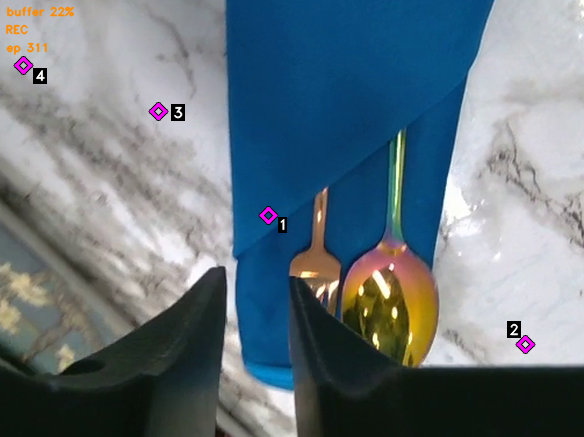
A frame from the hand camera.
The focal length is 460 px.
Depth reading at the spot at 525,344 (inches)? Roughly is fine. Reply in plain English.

Looking through the camera, the spot at 525,344 is about 9 in away.

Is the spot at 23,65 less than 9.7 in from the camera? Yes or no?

yes

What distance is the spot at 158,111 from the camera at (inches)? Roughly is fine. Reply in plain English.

Judging by eye, the spot at 158,111 is 7 in from the camera.

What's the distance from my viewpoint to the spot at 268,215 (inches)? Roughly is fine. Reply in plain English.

Measured from the camera, the spot at 268,215 is 7 in away.

